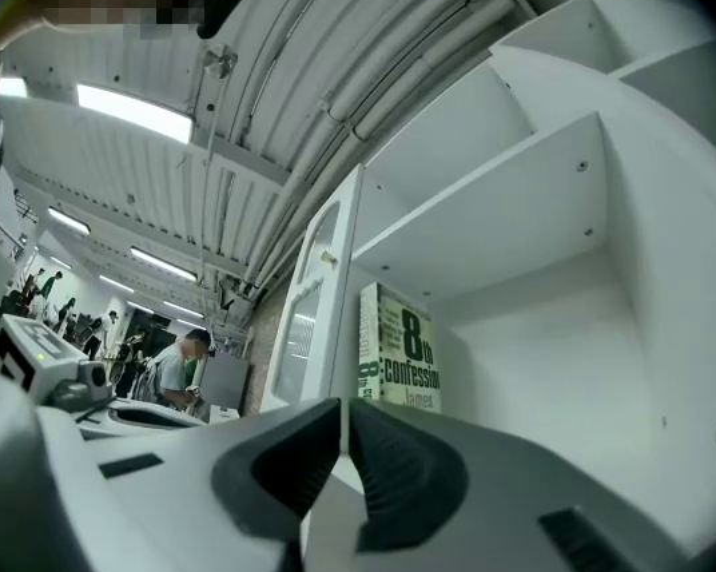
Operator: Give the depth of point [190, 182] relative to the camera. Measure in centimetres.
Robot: About 155 cm.
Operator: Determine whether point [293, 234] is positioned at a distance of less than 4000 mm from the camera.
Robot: Yep.
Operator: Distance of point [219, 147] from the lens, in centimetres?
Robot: About 118 cm.
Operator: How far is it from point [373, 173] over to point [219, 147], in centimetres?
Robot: About 149 cm.
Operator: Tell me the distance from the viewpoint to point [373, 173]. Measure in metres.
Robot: About 0.51 m.
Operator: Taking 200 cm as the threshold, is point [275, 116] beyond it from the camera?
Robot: Nope.
